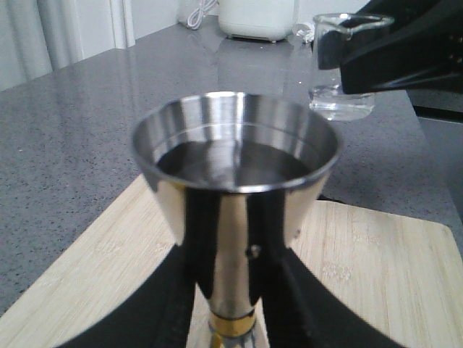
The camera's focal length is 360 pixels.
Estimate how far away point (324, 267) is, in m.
0.25
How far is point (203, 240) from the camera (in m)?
0.08
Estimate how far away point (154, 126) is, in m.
0.09
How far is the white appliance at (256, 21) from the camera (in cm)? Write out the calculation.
Physical size ≈ 20.8 cm
Edge pixels: (218, 21), (295, 21)
Size in pixels = 295 - 218 = 77 px
Distance = focal length × physical size / size in pixels = 360 × 20.8 / 77 = 97.2 cm
